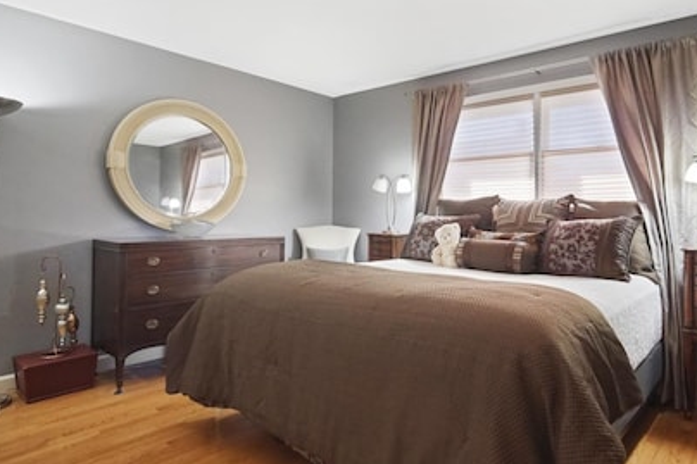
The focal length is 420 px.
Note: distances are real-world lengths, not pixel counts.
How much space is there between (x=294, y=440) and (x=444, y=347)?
88 cm

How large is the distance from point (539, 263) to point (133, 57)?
338cm

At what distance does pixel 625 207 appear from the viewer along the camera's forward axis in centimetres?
249

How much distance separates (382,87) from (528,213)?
89.1 inches

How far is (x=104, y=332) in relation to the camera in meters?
3.26

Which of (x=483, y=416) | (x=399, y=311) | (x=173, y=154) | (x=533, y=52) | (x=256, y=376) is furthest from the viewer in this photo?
(x=173, y=154)

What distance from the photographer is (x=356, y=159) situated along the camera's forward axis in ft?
15.2

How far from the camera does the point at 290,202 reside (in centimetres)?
454

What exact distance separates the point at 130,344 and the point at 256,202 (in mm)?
1643

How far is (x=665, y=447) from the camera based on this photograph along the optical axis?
6.27ft

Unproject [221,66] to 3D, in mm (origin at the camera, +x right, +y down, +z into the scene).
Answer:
(-1095, -1509, 3999)

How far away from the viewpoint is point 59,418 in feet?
8.84

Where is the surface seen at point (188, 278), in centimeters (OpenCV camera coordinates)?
(-110, 32, 332)

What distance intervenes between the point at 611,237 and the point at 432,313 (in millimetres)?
1513

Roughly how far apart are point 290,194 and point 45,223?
1.96 m

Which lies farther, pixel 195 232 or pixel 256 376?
pixel 195 232

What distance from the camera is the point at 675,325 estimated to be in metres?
2.30

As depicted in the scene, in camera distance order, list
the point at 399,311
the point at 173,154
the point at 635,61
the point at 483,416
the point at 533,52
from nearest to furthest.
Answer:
the point at 483,416 → the point at 399,311 → the point at 635,61 → the point at 533,52 → the point at 173,154

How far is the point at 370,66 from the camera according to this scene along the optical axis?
12.4 ft

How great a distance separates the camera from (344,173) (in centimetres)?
477

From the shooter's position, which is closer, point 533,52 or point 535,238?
point 535,238

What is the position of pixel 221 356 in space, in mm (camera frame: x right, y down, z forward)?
(-592, 602, 2260)

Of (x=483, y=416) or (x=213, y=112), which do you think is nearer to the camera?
(x=483, y=416)
